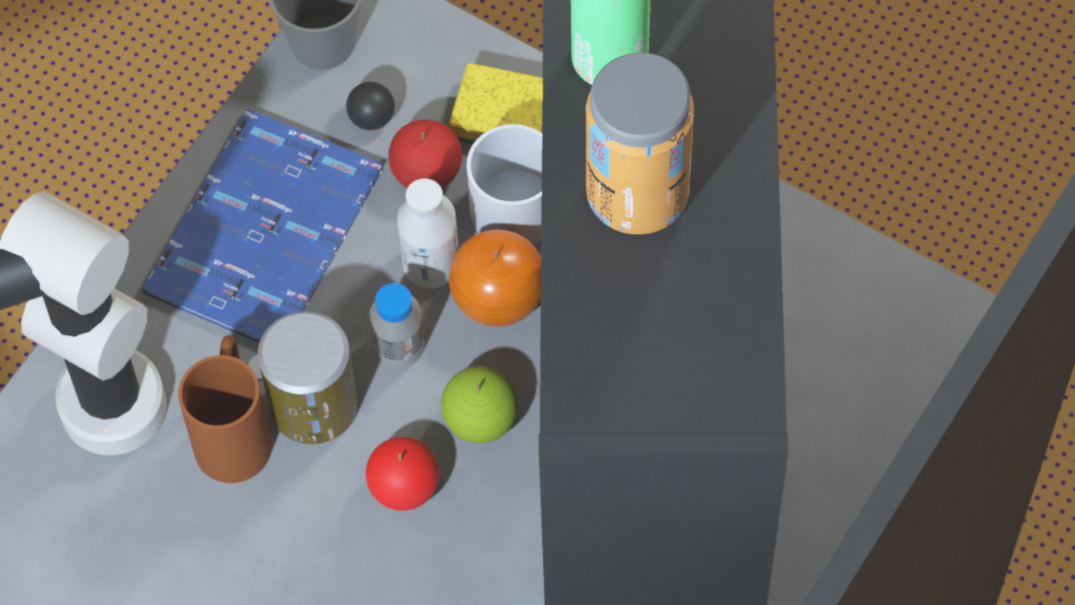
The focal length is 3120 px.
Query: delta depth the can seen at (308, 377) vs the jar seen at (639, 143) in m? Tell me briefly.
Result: 0.52 m more distance.
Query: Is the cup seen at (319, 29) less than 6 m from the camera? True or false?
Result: true
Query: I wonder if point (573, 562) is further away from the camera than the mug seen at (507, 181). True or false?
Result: false
